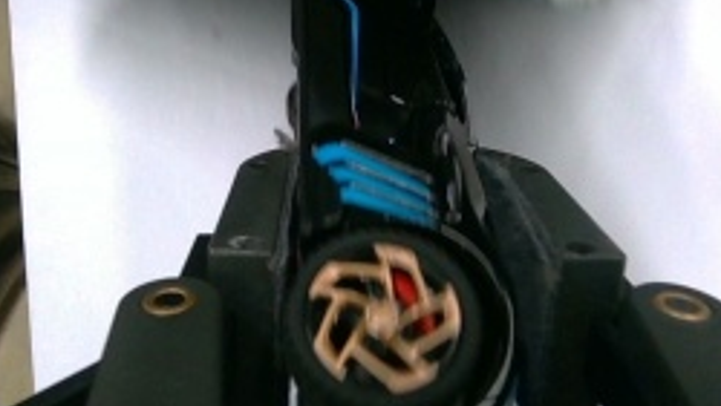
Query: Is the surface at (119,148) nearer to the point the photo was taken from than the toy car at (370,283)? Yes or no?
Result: no
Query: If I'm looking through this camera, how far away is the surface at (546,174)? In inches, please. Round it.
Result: approx. 4 in
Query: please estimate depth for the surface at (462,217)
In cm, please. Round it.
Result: approx. 9 cm
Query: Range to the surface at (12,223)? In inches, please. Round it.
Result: approx. 12 in
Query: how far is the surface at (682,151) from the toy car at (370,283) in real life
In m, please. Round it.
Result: approx. 0.14 m
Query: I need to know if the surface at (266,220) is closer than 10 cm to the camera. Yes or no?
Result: yes
